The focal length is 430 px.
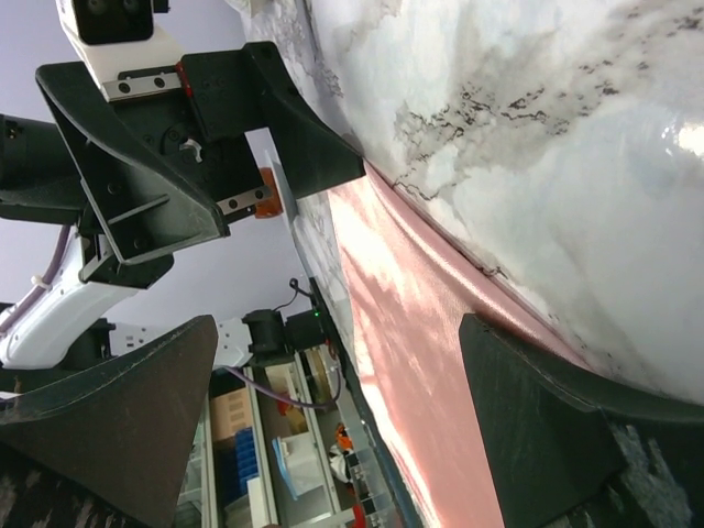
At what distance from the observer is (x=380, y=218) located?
21.6 cm

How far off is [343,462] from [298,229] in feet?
6.22

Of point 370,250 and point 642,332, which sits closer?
point 642,332

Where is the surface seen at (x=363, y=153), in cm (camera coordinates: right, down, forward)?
(0.4, -5.9, 22.6)

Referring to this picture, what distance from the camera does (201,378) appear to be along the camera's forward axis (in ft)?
0.44

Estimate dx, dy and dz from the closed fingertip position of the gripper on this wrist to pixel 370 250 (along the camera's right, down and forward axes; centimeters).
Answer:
(1.5, -2.9, 10.1)

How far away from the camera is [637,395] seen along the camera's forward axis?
77 millimetres

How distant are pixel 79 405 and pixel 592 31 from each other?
0.359 ft

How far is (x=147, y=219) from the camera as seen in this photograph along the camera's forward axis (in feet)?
0.71

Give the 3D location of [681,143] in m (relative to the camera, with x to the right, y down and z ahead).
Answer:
(0.048, -0.018, 0.063)

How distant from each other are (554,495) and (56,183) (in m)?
0.31

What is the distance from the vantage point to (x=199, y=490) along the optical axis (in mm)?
2342

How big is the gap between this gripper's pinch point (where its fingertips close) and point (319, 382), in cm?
285.7

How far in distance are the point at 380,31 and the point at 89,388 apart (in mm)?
145

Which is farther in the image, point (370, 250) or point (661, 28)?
point (370, 250)

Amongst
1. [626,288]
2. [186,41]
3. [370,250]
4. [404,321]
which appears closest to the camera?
[626,288]

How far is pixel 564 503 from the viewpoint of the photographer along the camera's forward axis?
0.08 metres

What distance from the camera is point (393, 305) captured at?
0.24m

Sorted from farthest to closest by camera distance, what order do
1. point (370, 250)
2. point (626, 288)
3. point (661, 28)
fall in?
point (370, 250) > point (626, 288) > point (661, 28)

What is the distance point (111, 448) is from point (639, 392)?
0.10 meters

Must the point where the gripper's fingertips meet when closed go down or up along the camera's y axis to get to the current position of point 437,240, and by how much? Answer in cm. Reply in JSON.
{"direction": "up", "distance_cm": 2.9}

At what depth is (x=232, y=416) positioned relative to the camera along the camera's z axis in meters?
2.75

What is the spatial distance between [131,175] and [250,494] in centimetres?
249.6

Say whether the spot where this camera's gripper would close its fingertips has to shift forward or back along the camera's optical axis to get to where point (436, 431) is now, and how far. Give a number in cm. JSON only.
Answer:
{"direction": "forward", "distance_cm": 8.6}

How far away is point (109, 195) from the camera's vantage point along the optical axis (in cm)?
21.5

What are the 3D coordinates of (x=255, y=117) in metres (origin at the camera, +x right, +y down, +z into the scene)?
(-0.063, -0.095, 0.275)
